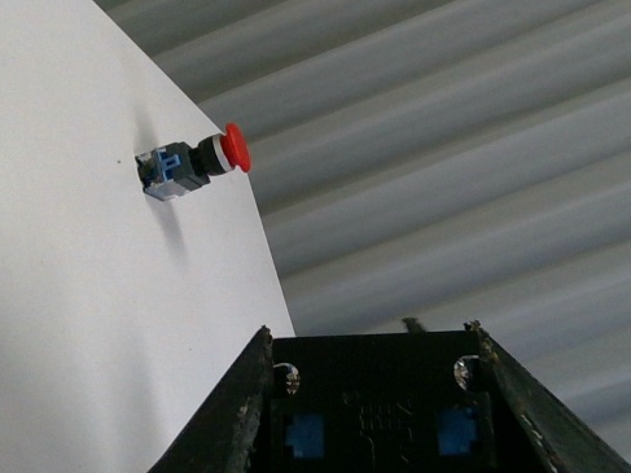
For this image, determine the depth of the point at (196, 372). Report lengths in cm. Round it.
36
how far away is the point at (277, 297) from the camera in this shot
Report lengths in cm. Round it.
82
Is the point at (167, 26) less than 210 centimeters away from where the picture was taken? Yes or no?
Yes.
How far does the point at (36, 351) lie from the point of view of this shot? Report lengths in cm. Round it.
22
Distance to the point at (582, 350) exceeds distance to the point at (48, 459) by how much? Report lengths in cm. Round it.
61
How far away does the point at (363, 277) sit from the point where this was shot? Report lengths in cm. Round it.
85
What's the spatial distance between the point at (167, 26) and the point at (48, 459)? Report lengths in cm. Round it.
89
